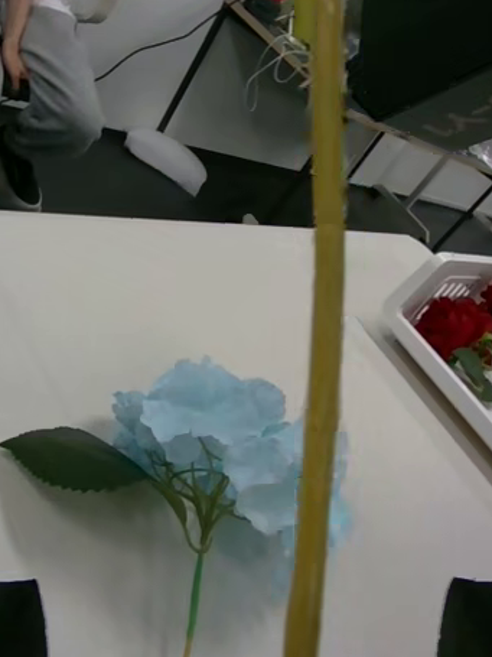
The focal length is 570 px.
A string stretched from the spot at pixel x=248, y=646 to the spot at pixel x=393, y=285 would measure 25in.
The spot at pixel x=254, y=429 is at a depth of 12in.
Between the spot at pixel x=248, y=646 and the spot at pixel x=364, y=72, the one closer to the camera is the spot at pixel x=364, y=72.
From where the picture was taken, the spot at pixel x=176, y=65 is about 94in away.
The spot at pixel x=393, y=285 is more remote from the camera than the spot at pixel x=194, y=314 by 13in.
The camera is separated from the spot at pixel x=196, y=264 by 23in.
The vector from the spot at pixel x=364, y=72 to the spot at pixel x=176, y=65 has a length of 99in.
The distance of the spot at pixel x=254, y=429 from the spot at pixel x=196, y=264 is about 12in.
